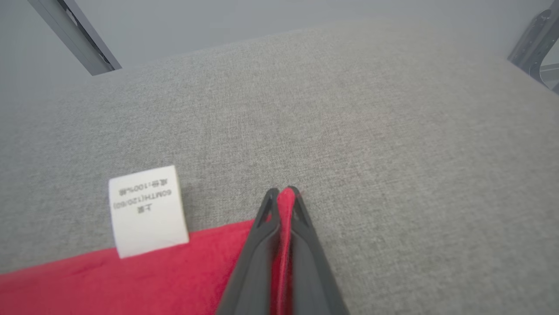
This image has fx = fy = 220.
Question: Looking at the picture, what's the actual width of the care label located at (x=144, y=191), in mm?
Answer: 25 mm

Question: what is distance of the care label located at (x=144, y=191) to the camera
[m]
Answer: 0.081 m

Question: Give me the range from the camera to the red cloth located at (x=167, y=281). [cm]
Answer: 7.6 cm

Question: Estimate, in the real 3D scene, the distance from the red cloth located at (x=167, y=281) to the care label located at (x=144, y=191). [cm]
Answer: 3.4 cm

